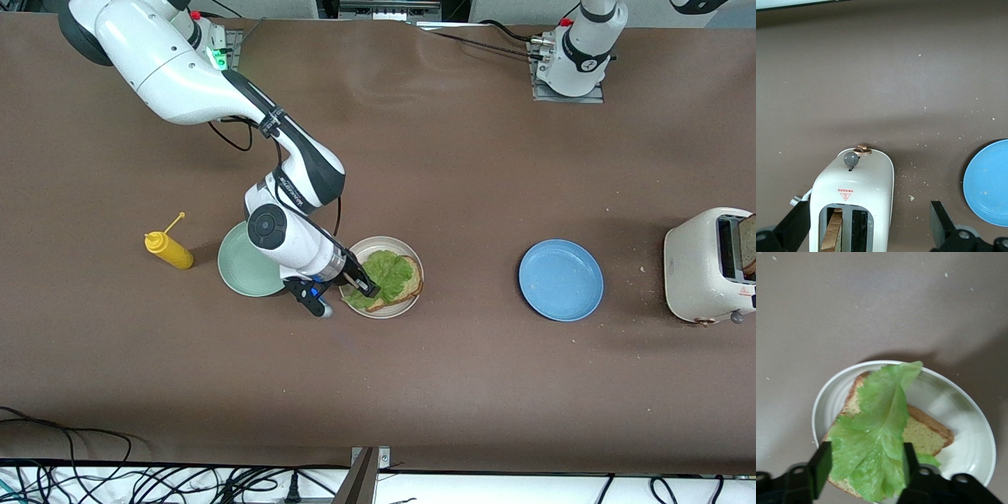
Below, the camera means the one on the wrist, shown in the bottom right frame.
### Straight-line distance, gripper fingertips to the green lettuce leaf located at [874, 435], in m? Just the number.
0.033

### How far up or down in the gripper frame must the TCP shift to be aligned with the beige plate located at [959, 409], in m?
up 0.027

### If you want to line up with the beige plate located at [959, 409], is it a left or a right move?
right

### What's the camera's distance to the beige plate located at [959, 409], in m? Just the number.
0.194

